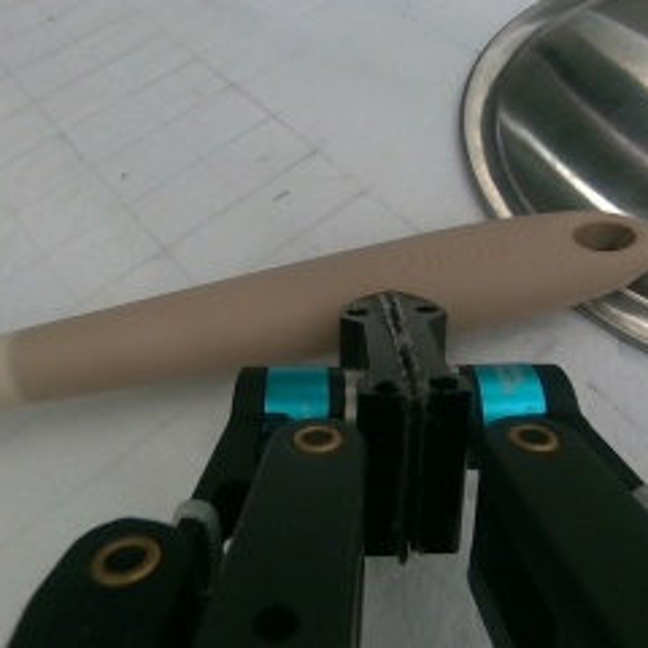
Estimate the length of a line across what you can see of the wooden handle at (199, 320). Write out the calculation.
Physical span ≈ 1.4 cm
Edge pixels: (194, 291), (209, 370)
Apparent span = sqrt((209 - 194)^2 + (370 - 291)^2) = 80 px
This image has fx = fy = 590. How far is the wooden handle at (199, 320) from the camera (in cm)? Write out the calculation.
Distance from the camera = focal length * physical span / apparent span = 590 * 1.4 / 80 = 10.3 cm
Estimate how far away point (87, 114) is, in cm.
17.3
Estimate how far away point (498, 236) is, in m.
0.102
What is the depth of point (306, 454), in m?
0.062
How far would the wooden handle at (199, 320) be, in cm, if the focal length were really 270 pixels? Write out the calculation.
Distance from the camera = focal length * physical span / apparent span = 270 * 1.4 / 80 = 4.7 cm
